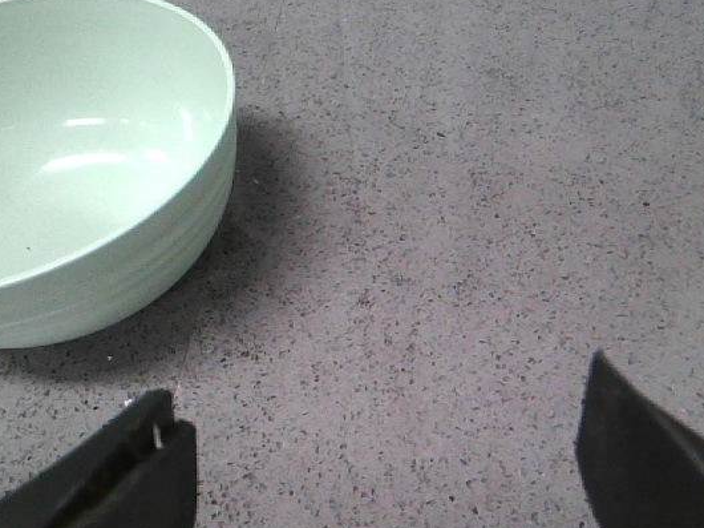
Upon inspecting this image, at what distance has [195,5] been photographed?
1.644 feet

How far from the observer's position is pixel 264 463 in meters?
0.280

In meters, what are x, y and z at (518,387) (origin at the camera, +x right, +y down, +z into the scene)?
(0.075, 0.055, 0.293)

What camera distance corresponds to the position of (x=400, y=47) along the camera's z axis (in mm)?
457

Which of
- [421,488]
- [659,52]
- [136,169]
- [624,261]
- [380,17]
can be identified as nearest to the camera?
[421,488]

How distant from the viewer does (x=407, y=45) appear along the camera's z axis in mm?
457

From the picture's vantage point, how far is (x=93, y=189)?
372 mm

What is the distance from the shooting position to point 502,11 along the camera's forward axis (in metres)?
0.477

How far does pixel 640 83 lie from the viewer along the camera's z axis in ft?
1.369

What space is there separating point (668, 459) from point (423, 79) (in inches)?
14.92

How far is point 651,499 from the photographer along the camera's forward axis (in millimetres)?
88

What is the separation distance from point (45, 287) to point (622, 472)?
0.202 meters

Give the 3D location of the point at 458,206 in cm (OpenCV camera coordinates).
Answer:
(6.0, -3.2, 36.1)

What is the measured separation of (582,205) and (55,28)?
0.298m

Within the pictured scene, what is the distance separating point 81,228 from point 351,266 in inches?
5.81

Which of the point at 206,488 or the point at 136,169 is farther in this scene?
the point at 136,169

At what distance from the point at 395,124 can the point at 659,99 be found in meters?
0.166

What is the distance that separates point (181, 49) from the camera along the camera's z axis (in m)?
0.335

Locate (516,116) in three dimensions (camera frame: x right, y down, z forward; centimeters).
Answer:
(10.2, -9.2, 40.5)

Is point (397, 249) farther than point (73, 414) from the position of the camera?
Yes

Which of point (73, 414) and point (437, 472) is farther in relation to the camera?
point (73, 414)

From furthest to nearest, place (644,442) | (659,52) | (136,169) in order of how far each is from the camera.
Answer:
(659,52)
(136,169)
(644,442)

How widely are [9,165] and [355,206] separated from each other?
0.632 feet
